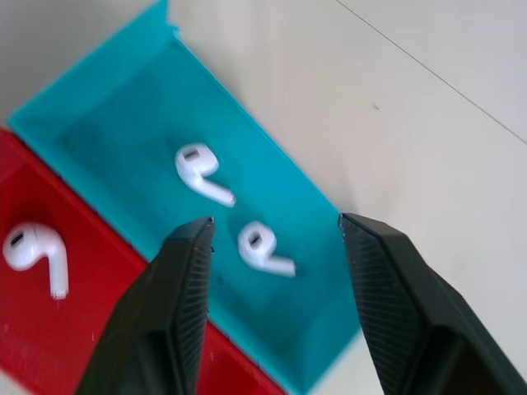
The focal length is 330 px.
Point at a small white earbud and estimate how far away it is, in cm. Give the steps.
Pixel: (257, 239)
Endpoints: (244, 226), (278, 274)
Span in pixels = sqrt((278 - 244)^2 + (274 - 226)^2) = 59 px
Physical span ≈ 3.9 cm
Distance = focal length * physical span / span in pixels = 330 * 3.9 / 59 = 21.8 cm
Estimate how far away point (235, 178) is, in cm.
21.9
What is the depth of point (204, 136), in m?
0.215
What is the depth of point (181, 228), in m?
0.096
